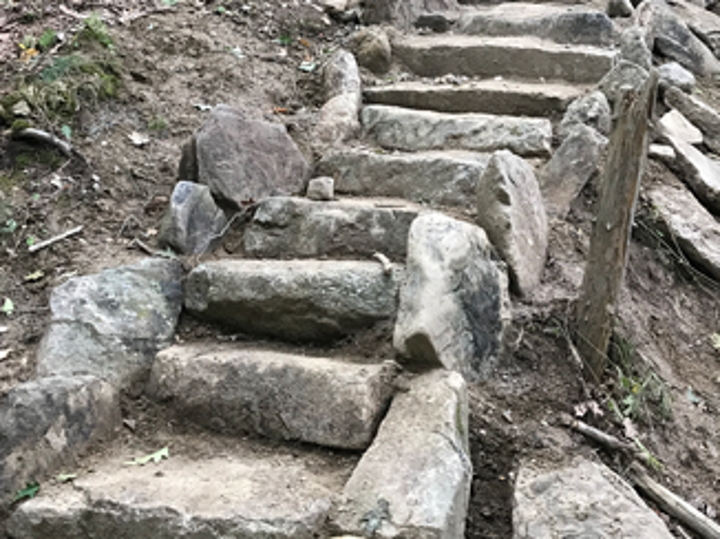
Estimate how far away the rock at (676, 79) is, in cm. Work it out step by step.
Opposite edges: (656, 70), (695, 80)
Real size ≈ 29.3 cm
Size in pixels = √((695 − 656)² + (80 − 70)²) = 40 px
Focal length ≈ 820 px
Depth = focal length × real size / size in pixels = 820 × 29.3 / 40 = 600.6 cm
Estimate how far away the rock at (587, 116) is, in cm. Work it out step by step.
Opposite edges: (556, 126), (610, 126)
Real size ≈ 30.8 cm
Size in pixels = 610 − 556 = 54 px
Depth = focal length × real size / size in pixels = 820 × 30.8 / 54 = 467.7 cm
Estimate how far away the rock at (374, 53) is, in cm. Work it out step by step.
Opposite edges: (375, 26), (375, 74)
Real size ≈ 34.0 cm
Size in pixels = 74 − 26 = 48 px
Depth = focal length × real size / size in pixels = 820 × 34.0 / 48 = 580.8 cm
